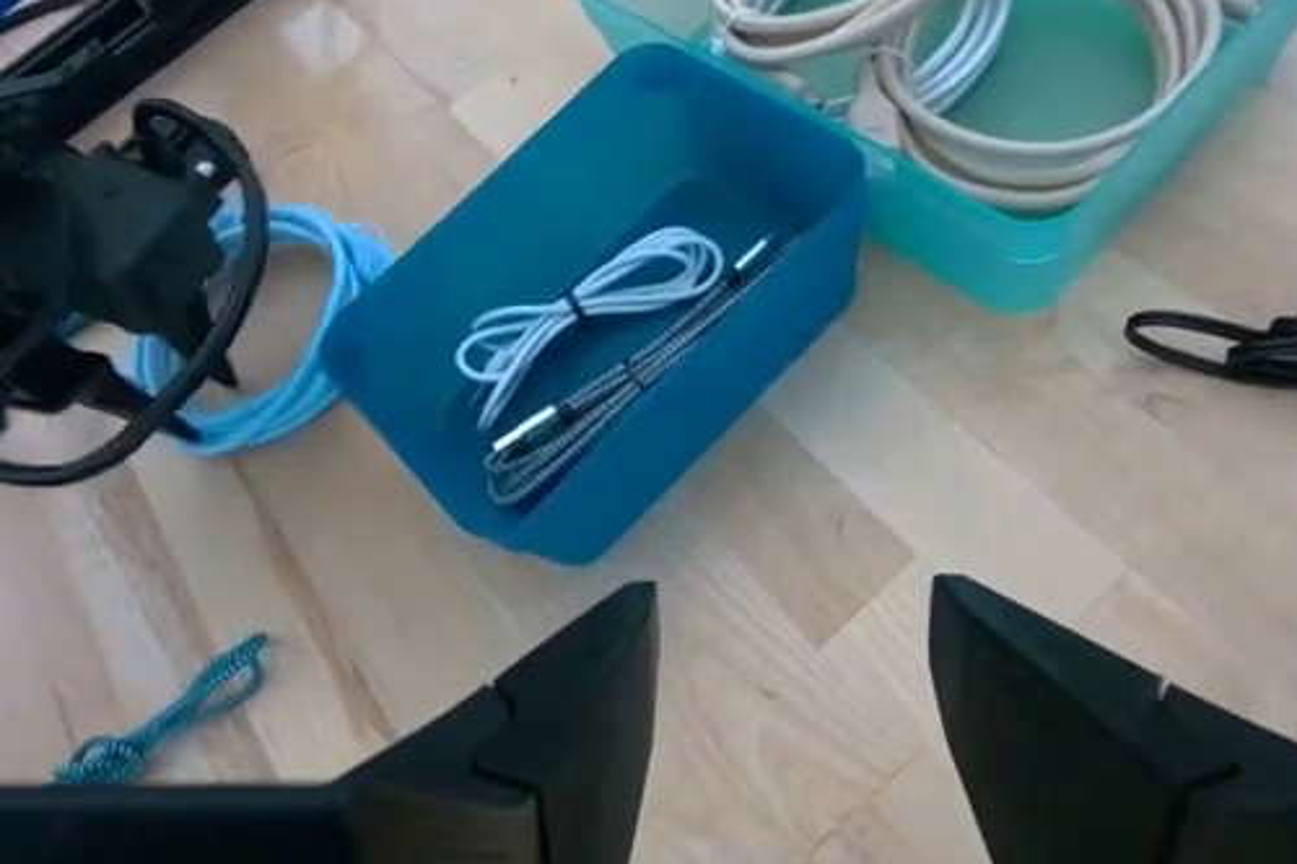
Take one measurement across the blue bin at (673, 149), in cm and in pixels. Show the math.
Real span ≈ 13.6 cm
Opposite edges: (500, 168), (734, 418)
Span in the image = √((734 - 500)² + (418 - 168)²) = 342 px
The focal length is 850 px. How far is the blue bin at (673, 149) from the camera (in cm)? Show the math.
Distance from the camera = focal length × real span / span in the image = 850 × 13.6 / 342 = 33.8 cm
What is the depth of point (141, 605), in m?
0.37
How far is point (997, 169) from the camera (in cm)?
32.3
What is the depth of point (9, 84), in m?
0.53
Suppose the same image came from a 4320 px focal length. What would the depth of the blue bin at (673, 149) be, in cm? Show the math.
Distance from the camera = focal length × real span / span in the image = 4320 × 13.6 / 342 = 171.8 cm
